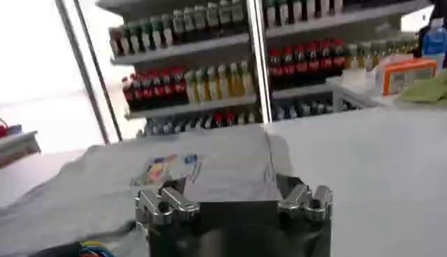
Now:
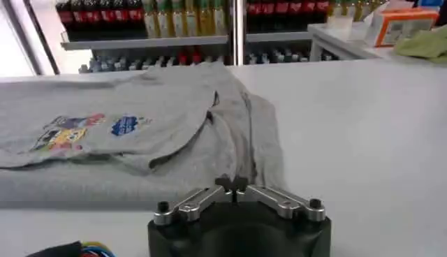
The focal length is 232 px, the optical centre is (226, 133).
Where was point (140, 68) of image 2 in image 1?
[183, 128]
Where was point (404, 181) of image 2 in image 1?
[370, 210]
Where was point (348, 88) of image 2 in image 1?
[347, 138]
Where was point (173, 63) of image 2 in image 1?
[211, 123]
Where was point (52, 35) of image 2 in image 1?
[117, 109]
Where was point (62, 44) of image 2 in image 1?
[125, 117]
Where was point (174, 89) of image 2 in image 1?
[208, 150]
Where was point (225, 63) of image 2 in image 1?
[256, 118]
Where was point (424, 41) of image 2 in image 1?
[422, 89]
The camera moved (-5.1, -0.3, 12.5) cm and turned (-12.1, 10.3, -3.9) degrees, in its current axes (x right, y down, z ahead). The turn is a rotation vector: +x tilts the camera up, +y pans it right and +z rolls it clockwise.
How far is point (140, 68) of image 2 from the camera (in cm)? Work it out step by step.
Match in image 1: (183, 128)
Lens distortion: small
Corrected for the turn = (183, 128) rotated by (12.1, -10.3, 3.9) degrees = (138, 72)
Parallax in y = 72 - 68 = 4 px, too small to triangulate
Estimated depth: about 134.4 cm
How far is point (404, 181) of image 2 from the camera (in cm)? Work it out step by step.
Match in image 1: (370, 210)
Lens distortion: small
Corrected for the turn = (370, 210) rotated by (12.1, -10.3, 3.9) degrees = (309, 161)
Parallax in x = 309 - 404 = -95 px
Pixels from centre = 309 - 226 = 83 px
Depth = (focal length * move right - pixels from centre * move ahead) / parallax = (232 * (-5.1) - 83 * 12.5) / (-95) = (-1183.2 - 1037.5) / (-95) = -2220.7 / (-95) = 23.4 cm
